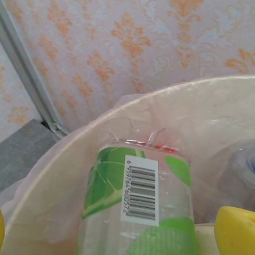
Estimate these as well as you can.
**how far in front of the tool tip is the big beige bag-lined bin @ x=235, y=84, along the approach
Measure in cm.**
10.3 cm

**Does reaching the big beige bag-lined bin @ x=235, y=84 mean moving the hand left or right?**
right

